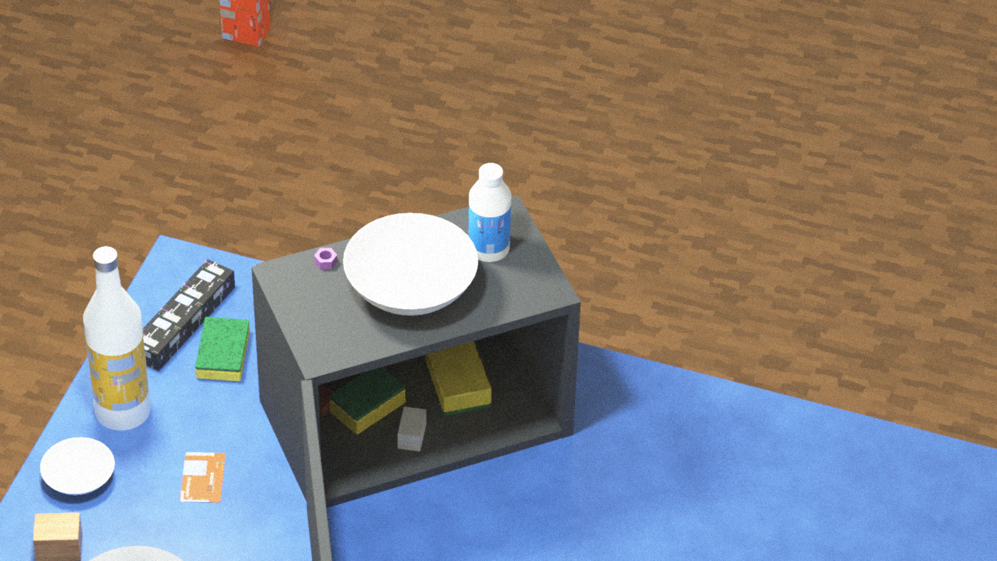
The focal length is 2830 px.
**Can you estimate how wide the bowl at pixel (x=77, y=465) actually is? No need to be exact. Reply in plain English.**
Around 0.1 m, I'd say.

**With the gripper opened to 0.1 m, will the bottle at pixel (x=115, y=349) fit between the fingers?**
yes

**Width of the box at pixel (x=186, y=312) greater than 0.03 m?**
yes

